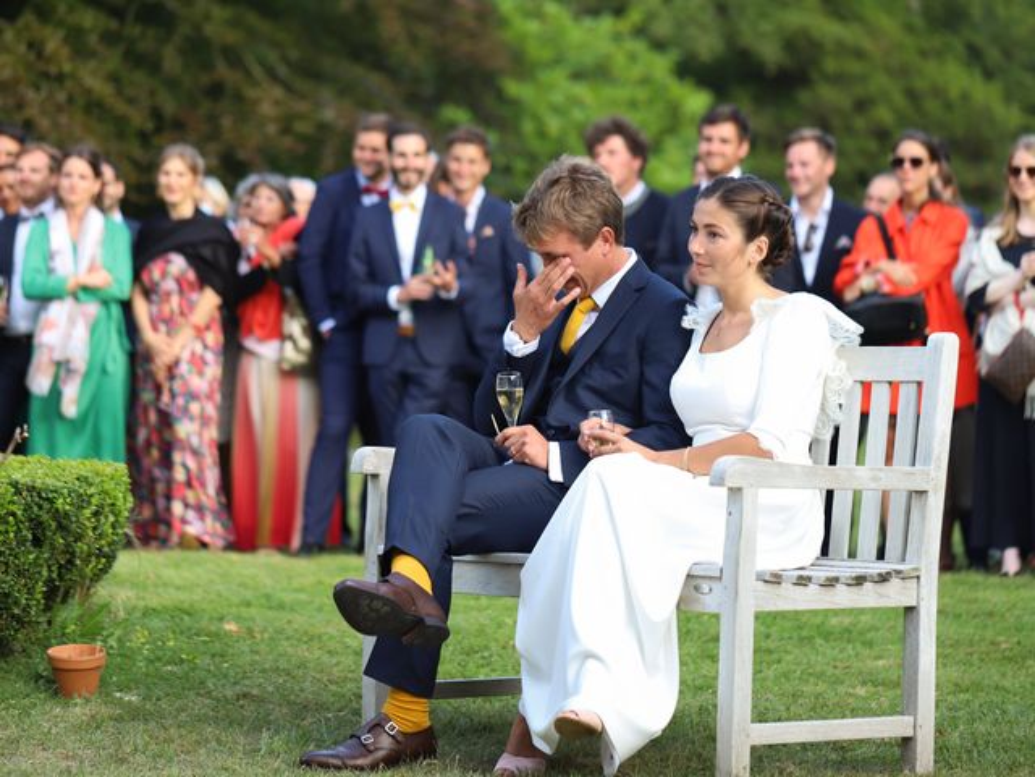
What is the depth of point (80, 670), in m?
6.64
